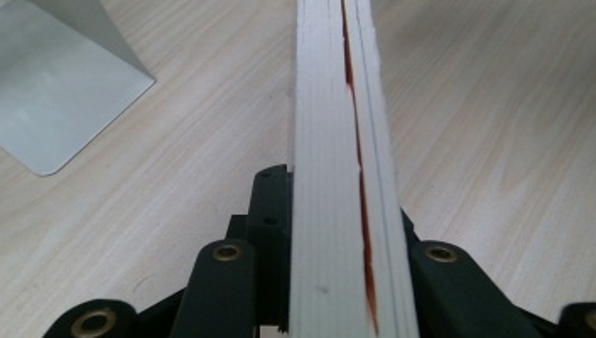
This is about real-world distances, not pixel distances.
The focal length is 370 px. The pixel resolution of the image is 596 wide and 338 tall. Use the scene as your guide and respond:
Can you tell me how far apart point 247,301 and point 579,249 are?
0.196m

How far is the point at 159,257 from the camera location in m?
0.173

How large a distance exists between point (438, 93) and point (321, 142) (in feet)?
0.563

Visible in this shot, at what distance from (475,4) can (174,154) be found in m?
0.237

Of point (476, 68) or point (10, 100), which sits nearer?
point (10, 100)

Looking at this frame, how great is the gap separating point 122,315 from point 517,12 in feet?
1.023

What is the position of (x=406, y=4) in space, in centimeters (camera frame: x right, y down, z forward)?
(7.7, -11.8, 26.9)

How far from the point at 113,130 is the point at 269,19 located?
5.03 inches

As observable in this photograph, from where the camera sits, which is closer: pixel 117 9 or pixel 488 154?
pixel 488 154

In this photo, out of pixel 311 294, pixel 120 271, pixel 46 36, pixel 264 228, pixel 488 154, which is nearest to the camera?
pixel 311 294

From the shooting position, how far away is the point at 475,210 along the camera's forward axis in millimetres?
194

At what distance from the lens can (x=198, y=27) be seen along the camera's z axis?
0.248 m

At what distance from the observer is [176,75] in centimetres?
22.7

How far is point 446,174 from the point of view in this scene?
8.00 inches

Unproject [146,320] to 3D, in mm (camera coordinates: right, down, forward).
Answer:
(-29, 29, 68)

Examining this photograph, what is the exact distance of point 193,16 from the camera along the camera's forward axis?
0.829 ft

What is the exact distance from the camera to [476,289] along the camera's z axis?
0.066m

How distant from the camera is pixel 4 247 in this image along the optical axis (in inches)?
6.72

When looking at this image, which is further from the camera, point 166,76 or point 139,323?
point 166,76

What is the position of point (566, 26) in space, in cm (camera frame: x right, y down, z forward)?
(18.8, -10.0, 26.5)

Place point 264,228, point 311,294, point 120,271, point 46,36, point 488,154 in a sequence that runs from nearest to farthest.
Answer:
point 311,294 → point 264,228 → point 120,271 → point 488,154 → point 46,36

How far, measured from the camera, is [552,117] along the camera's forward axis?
22.6 centimetres

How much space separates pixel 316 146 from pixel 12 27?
265 mm
